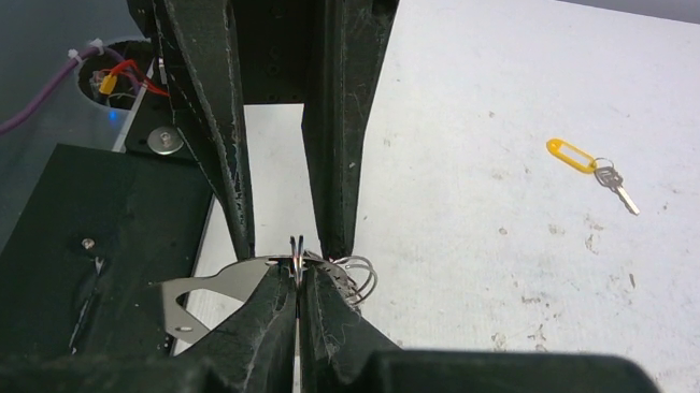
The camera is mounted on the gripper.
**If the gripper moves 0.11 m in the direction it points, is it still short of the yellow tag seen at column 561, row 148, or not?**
Yes.

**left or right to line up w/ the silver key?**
Should be right.

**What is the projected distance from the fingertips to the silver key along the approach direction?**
Around 0.229 m forward.

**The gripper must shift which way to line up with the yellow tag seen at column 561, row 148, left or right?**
Right, no doubt.

